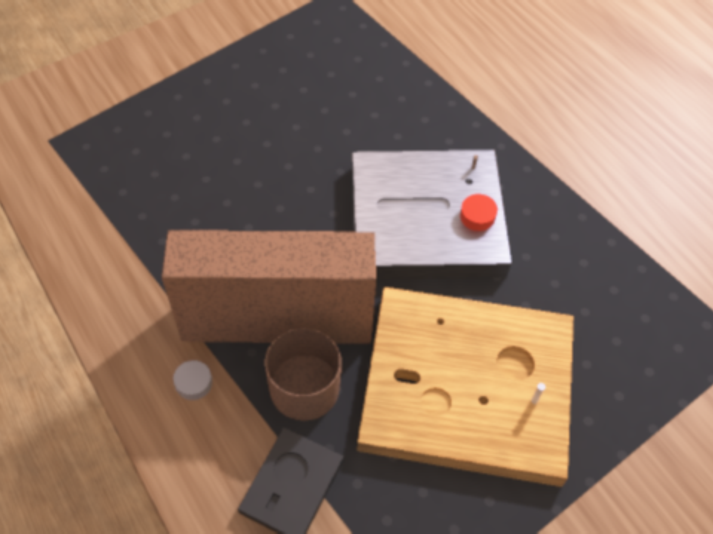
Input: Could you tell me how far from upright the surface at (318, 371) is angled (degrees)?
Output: 90
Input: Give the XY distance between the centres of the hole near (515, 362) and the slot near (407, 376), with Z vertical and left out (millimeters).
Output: 95
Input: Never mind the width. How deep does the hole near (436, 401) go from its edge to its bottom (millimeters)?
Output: 4
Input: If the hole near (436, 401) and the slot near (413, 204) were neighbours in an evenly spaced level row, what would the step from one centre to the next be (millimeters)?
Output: 202
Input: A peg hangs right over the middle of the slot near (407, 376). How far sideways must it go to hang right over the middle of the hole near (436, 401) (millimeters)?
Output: 33
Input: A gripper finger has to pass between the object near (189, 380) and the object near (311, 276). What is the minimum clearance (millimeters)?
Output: 24
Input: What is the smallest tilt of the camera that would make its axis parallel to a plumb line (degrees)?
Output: 32
